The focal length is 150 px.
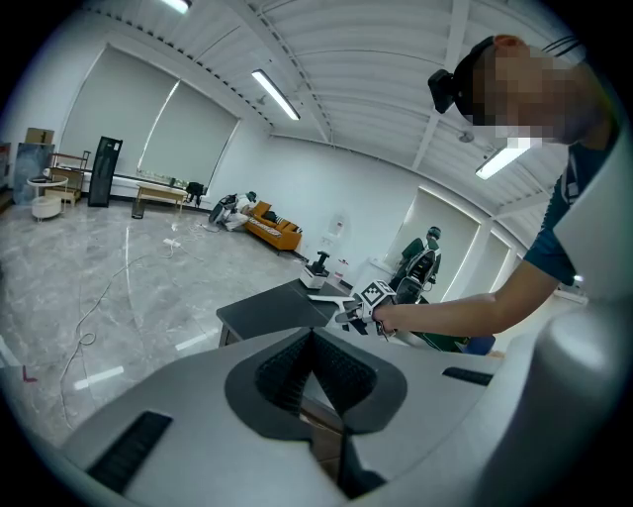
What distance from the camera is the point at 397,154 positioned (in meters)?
2.486

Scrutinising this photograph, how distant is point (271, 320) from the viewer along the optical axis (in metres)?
0.329

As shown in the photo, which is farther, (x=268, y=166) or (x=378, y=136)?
(x=268, y=166)

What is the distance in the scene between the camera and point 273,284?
195.7 cm

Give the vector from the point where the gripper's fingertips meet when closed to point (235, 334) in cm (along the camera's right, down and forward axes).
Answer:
(-15.8, 10.3, 13.8)

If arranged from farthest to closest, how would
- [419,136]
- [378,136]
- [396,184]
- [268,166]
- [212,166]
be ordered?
[268,166]
[212,166]
[396,184]
[378,136]
[419,136]

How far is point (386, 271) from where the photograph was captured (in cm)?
241.7

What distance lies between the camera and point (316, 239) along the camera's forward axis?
3437mm

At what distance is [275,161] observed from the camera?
148.08 inches

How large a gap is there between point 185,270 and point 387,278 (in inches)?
113.70

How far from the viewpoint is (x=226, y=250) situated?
2201 millimetres

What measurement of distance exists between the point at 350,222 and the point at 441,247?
203.2 cm

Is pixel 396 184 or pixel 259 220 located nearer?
pixel 396 184

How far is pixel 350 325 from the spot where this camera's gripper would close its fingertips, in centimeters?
40.8

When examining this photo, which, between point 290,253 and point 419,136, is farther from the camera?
point 290,253

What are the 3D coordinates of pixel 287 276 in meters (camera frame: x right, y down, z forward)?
(-0.424, 0.384, 2.369)

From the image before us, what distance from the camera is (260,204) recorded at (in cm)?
386.1

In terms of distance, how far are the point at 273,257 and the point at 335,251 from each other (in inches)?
53.17

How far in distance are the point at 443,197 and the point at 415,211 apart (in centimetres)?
70.8

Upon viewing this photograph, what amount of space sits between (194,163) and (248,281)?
3.378 metres

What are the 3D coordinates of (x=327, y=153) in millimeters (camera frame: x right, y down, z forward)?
(348, -2413, 3227)

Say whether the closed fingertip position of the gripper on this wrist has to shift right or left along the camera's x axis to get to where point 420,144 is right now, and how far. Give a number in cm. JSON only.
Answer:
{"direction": "right", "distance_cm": 163.6}

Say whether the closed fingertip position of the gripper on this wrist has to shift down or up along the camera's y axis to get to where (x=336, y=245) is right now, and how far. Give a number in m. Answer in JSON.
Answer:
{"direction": "up", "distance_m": 0.230}

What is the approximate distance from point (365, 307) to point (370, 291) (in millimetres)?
49

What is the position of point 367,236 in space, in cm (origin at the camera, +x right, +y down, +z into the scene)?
(113.5, -35.6, 302.6)

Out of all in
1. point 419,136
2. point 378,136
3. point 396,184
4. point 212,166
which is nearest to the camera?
point 419,136

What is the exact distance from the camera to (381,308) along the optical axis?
389mm
